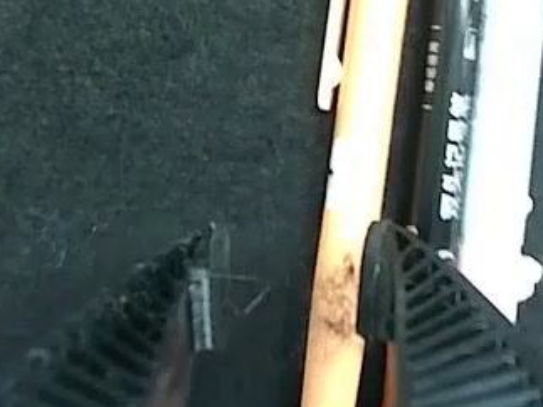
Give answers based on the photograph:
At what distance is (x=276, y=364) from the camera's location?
6.71 inches

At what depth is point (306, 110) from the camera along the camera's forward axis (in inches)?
6.42

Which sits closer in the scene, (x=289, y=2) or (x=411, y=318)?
(x=411, y=318)

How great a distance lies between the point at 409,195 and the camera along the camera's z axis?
167 mm

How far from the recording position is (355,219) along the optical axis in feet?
0.51

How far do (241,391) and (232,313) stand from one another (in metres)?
0.02

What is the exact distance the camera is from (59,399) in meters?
0.09

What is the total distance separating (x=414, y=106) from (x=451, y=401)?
0.279ft

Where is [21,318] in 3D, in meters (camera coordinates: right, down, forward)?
(-0.053, 0.024, 0.165)

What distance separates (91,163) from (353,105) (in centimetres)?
5.6

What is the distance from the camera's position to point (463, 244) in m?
0.16

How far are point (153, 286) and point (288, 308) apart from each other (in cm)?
5.8

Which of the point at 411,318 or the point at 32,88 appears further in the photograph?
the point at 32,88

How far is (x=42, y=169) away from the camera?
0.16 meters

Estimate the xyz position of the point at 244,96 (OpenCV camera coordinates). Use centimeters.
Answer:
(-0.6, -2.3, 16.2)

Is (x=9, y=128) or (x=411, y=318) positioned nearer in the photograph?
(x=411, y=318)

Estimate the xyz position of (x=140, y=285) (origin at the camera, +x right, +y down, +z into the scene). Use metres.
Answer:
(-0.020, 0.012, 0.116)

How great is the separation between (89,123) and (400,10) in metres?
0.07

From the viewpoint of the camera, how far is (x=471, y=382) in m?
0.10

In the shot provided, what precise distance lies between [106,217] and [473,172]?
0.252ft

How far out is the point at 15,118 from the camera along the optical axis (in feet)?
0.52
